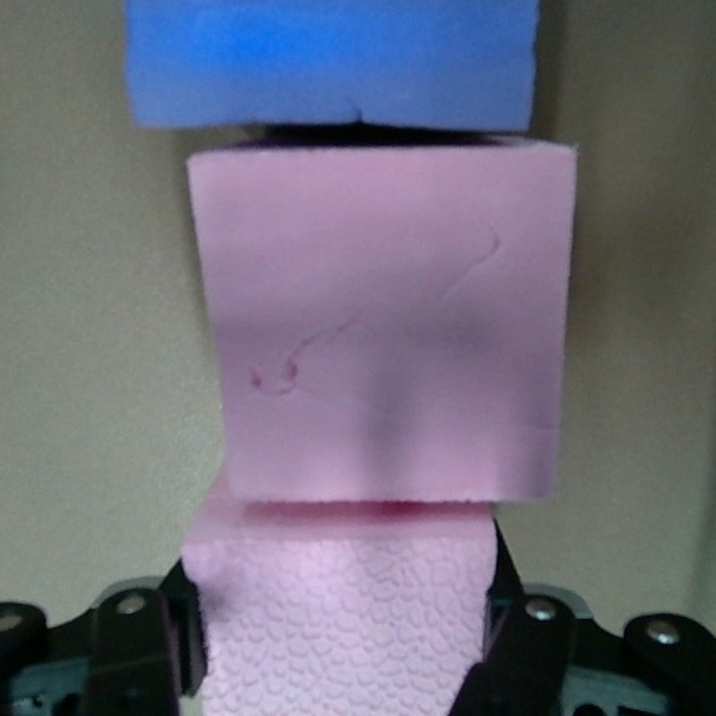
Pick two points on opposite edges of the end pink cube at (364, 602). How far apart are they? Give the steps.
True size ≈ 5.3 cm
Edges: (202, 602), (485, 602)
Size in the image = 485 - 202 = 283 px
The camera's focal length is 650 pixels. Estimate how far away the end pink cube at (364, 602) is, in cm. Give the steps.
Depth = focal length · true size / size in the image = 650 · 5.3 / 283 = 12.2 cm
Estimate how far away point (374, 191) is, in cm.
10.0
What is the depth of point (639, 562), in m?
0.194
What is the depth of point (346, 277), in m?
0.104
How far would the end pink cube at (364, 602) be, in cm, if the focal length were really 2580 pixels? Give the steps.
Depth = focal length · true size / size in the image = 2580 · 5.3 / 283 = 48.3 cm
